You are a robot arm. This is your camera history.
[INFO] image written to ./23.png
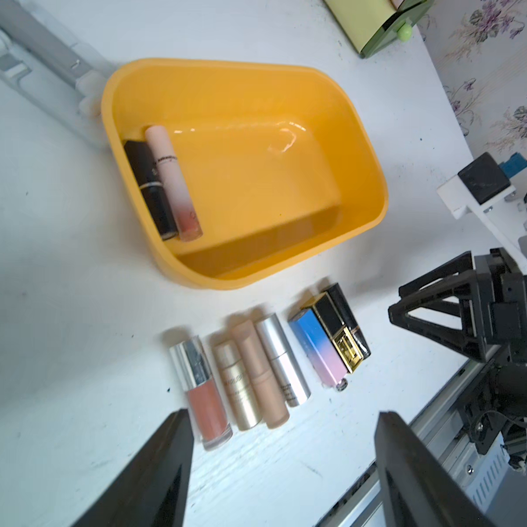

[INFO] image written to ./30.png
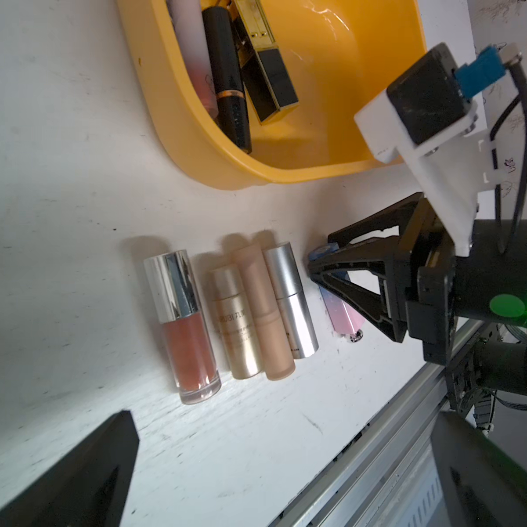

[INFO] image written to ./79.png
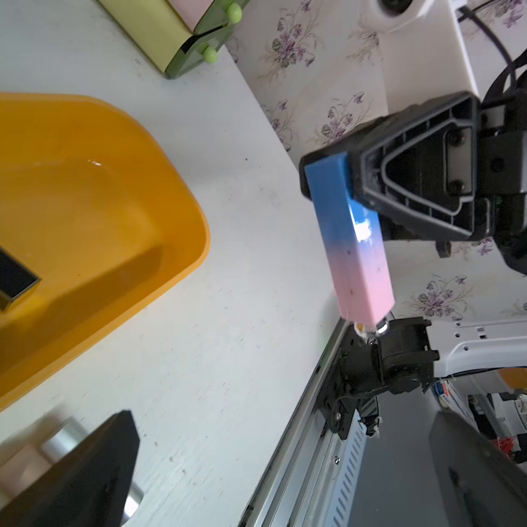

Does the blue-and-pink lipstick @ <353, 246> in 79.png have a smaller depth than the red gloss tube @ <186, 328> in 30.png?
yes
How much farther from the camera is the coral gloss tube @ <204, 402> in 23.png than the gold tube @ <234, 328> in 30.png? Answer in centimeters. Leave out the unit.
3.6
